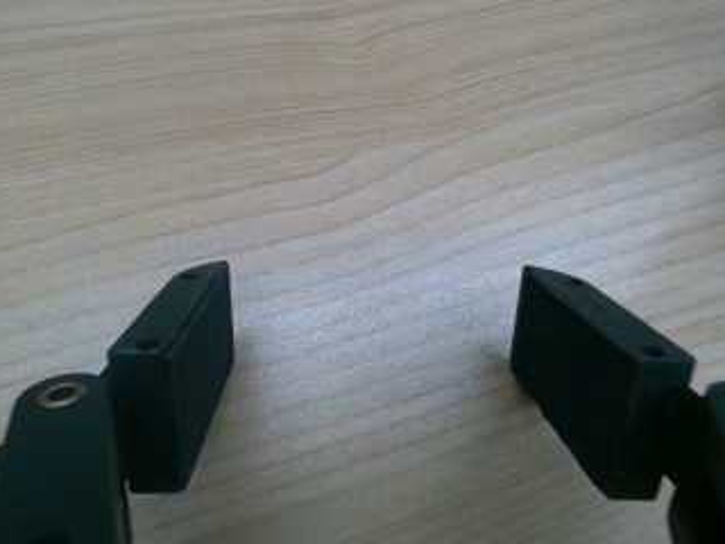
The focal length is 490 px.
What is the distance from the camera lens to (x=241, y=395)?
0.346 ft

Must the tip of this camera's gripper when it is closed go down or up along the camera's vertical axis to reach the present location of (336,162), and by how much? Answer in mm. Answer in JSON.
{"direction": "up", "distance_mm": 39}

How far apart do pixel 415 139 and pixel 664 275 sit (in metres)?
0.07

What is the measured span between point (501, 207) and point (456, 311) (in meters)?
0.04

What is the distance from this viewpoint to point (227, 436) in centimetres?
10.1

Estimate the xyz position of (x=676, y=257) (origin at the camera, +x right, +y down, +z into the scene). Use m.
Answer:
(0.080, -0.004, 0.131)

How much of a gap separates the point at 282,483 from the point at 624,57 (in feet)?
0.55

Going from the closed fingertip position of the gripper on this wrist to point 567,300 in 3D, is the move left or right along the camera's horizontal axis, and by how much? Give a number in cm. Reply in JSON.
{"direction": "right", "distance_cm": 3.1}

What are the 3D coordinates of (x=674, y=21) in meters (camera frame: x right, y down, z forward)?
(0.109, -0.088, 0.180)

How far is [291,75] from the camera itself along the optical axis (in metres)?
0.15

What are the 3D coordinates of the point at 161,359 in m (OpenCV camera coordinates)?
(-0.027, 0.012, 0.063)

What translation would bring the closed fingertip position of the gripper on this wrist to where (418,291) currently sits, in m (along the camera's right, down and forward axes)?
(0.012, -0.003, 0.007)

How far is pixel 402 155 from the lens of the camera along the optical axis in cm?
14.1

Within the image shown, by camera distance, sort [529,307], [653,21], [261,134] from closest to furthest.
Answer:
[529,307]
[261,134]
[653,21]

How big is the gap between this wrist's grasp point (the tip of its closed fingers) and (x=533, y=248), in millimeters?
47

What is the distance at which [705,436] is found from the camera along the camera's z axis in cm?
6.1

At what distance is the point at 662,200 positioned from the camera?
140 millimetres

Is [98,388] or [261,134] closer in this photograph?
[98,388]

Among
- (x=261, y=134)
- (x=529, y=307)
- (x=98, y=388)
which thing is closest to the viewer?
(x=98, y=388)

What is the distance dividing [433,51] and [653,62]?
0.07 m

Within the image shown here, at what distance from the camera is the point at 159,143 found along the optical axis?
13.8cm

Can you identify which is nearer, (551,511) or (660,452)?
(660,452)

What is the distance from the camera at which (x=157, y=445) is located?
66 millimetres

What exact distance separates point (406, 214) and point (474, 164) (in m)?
0.03

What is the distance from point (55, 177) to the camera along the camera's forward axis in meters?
0.13

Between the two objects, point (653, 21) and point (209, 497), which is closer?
point (209, 497)

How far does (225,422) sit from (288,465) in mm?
16
